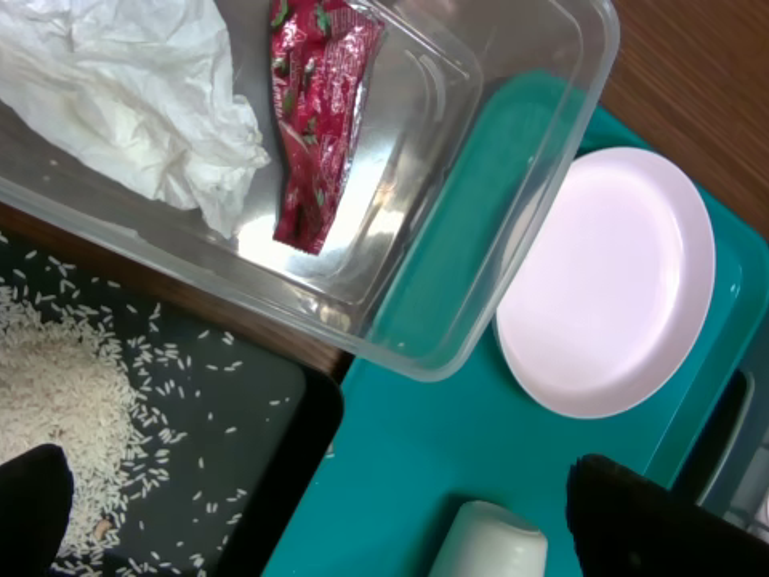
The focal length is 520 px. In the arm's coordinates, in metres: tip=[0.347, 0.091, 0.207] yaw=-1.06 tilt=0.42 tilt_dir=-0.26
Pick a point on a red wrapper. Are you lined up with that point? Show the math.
Red wrapper: pixel (326, 37)
Spot straight below the gripper: (210, 294)
Error right in the image ~ 0.055 m
Error up in the image ~ 0.132 m
Image right, in the arm's axes = (cos(yaw), sin(yaw)) = (cos(-1.06), sin(-1.06)) = (0.489, -0.872)
Image up, in the arm's axes = (-sin(yaw), cos(yaw)) = (0.872, 0.489)
Move = error right * image right + error up * image up = 0.055 * (0.489, -0.872) + 0.132 * (0.872, 0.489) = (0.142, 0.017) m
Goal = tip + move = (0.347, 0.091) + (0.142, 0.017) = (0.489, 0.108) m
Length of the move = sqrt(0.142**2 + 0.017**2) = 0.143 m
Lined up (within 0.02 m)? 0.143 >= 0.02, so no
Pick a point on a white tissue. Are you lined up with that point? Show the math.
White tissue: pixel (108, 69)
Spot straight below the gripper: (210, 294)
Error right in the image ~ -0.045 m
Error up in the image ~ 0.109 m
Image right, in the arm's axes = (cos(yaw), sin(yaw)) = (cos(-1.06), sin(-1.06)) = (0.489, -0.872)
Image up, in the arm's axes = (-sin(yaw), cos(yaw)) = (0.872, 0.489)
Move = error right * image right + error up * image up = -0.045 * (0.489, -0.872) + 0.109 * (0.872, 0.489) = (0.073, 0.093) m
Goal = tip + move = (0.347, 0.091) + (0.073, 0.093) = (0.420, 0.184) m
Length of the move = sqrt(0.073**2 + 0.093**2) = 0.118 m
Lined up (within 0.02 m)? 0.118 >= 0.02, so no
